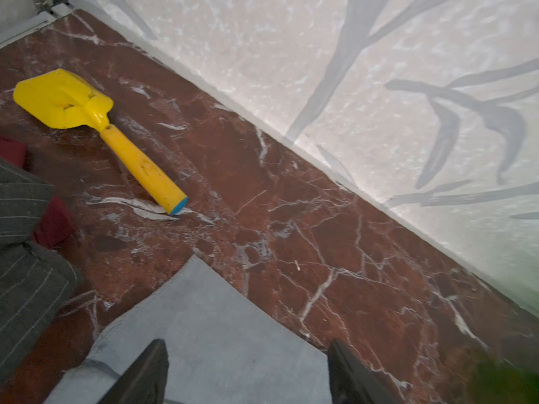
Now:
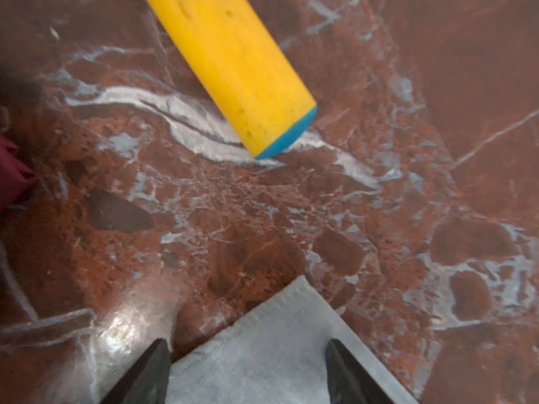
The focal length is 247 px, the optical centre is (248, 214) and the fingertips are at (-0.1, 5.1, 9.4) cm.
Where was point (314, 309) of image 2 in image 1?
[201, 265]
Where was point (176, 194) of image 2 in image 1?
[137, 233]
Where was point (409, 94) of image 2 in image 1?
[216, 195]
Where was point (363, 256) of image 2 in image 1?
[213, 246]
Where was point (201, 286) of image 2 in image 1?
[151, 268]
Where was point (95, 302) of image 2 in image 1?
[97, 285]
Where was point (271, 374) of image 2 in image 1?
[188, 293]
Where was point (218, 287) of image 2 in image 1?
[159, 268]
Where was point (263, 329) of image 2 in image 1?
[182, 277]
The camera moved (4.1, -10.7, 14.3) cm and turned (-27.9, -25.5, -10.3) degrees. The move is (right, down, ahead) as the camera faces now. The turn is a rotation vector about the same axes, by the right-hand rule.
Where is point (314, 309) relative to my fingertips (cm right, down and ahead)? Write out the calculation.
In image 1: (201, 265)
Lens distortion: small
Corrected for the turn = (201, 265) rotated by (27.9, 25.5, 10.3) degrees = (318, 141)
Disparity in y = 141 - 309 = -168 px
Pixels from centre = 141 - 214 = -73 px
Depth = (focal length * move down - pixels from centre * move ahead) / disparity = (247 * (-10.7) - (-73) * 14.3) / (-168) = (-2642.9 - (-1043.9)) / (-168) = -1599 / (-168) = 9.5 cm
Right of the camera ~ 2.6 cm
Down from the camera ~ 3.4 cm
From the fingertips = (right, down, depth) - fingertips = (2.6, 3.4, 9.5) - (-0.1, 5.1, 9.4) = (2.7, -1.7, 0.1) cm
Would closing now pinch that exact spot? maybe
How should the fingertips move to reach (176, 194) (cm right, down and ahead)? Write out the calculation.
In image 1: (137, 233)
Lens distortion: small
Corrected for the turn = (137, 233) rotated by (27.9, 25.5, 10.3) degrees = (260, 98)
Disparity in y = 98 - 194 = -96 px
Pixels from centre = 98 - 214 = -116 px
Depth = (focal length * move down - pixels from centre * move ahead) / disparity = (247 * (-10.7) - (-116) * 14.3) / (-96) = (-2642.9 - (-1658.8)) / (-96) = -984.1 / (-96) = 10.3 cm
Right of the camera = (x - centre x) * depth / focal length = (176 - 248) * 10.3 / 247 = -3.0 cm
Down from the camera = (y - centre y) * depth / focal length = (194 - 214) * 10.3 / 247 = -0.8 cm
From the fingertips = (right, down, depth) - fingertips = (-3.0, -0.8, 10.3) - (-0.1, 5.1, 9.4) = (-2.9, -5.9, 0.9) cm
Would closing now pinch that exact spot? no
